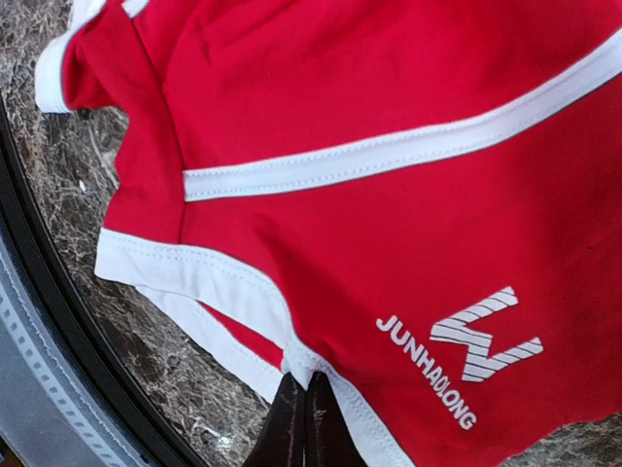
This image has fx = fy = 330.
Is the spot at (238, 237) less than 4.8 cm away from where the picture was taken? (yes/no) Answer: no
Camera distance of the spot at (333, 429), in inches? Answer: 2.6 in, roughly.
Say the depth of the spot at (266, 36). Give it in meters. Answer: The depth is 0.076 m.
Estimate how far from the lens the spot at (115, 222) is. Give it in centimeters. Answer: About 10.2 cm.
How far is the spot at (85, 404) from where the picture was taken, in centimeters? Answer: Around 16.8 cm.
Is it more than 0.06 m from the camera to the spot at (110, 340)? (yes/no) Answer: yes
